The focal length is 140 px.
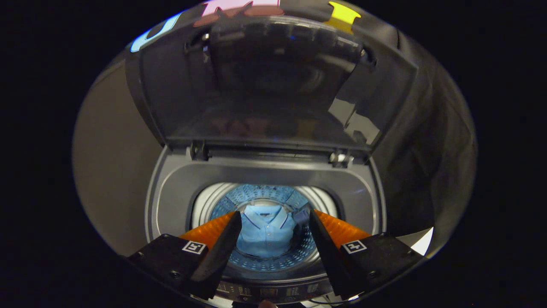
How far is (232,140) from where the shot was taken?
0.202m

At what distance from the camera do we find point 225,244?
9.0 cm

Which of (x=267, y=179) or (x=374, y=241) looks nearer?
(x=374, y=241)

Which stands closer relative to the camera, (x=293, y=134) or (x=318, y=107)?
(x=318, y=107)

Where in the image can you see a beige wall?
[111,170]

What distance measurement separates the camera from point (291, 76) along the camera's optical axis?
0.410 feet

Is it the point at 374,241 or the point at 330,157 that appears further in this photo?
the point at 330,157

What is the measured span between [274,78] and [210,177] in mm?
212

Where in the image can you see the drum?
[273,260]

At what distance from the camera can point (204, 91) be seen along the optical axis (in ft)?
0.439

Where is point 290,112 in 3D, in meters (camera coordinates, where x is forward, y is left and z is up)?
(0.166, -0.018, 0.068)

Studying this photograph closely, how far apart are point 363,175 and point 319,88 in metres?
0.177

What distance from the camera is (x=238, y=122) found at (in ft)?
0.583

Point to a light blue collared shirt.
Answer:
(265,233)

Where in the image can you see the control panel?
(269,291)

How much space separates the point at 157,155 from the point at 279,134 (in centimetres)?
22.8

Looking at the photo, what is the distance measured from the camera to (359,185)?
20.3cm

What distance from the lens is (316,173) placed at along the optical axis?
221mm

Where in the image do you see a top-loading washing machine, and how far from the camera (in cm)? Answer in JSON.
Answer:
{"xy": [265, 179], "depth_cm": 23.9}

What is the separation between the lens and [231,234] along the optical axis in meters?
0.109

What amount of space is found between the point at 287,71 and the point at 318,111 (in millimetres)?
71

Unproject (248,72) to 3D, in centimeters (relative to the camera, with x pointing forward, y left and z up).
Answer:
(12.0, 3.0, 10.7)
